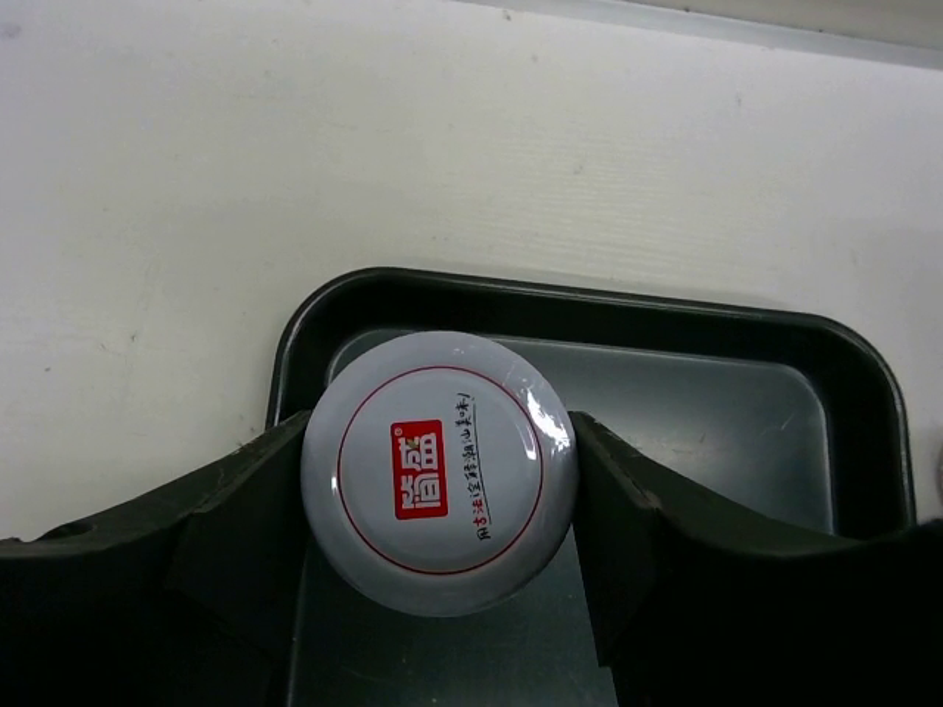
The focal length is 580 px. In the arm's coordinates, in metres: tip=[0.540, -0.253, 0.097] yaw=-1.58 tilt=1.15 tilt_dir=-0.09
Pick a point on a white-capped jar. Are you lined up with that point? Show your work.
White-capped jar: at (438, 469)
Going straight down, the gripper lands at: (442, 425)
Gap right in the image ≈ -0.005 m
Gap up in the image ≈ -0.014 m
Image right, in the arm's axes = (cos(yaw), sin(yaw)) = (cos(-1.58), sin(-1.58)) = (-0.009, -1.000)
Image up, in the arm's axes = (-sin(yaw), cos(yaw)) = (1.000, -0.009)
Move = gap right * image right + gap up * image up = -0.005 * (-0.009, -1.000) + (-0.014) * (1.000, -0.009) = (-0.014, 0.005) m
Goal = tip + move = (0.540, -0.253) + (-0.014, 0.005) = (0.526, -0.248) m
Length of the move = sqrt((-0.014)^2 + 0.005^2) = 0.015 m
Lined up (within 0.02 m)? 0.015 < 0.02, so yes
